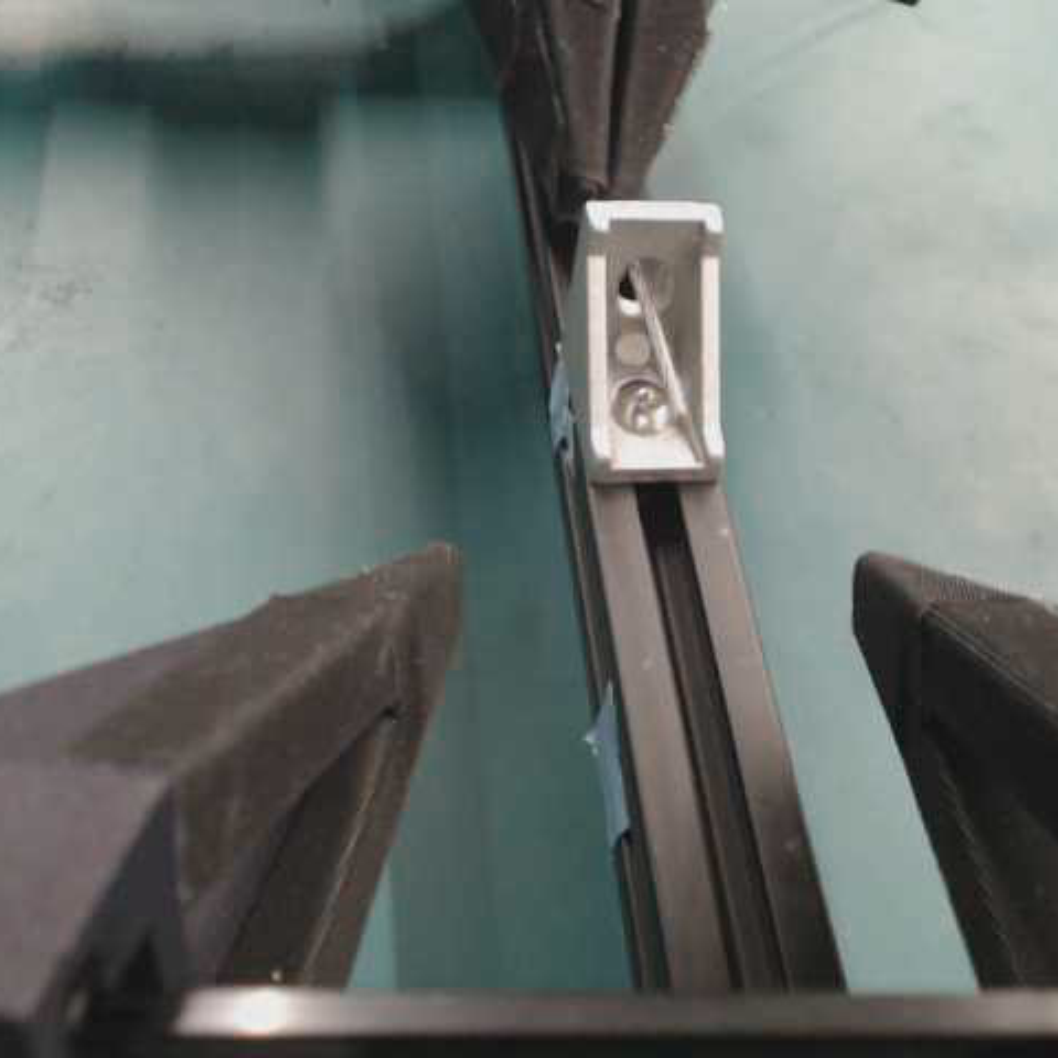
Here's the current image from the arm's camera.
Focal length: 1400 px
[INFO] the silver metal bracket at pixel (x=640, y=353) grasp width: 2.2 cm
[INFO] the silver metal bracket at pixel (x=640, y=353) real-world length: 3.8 cm
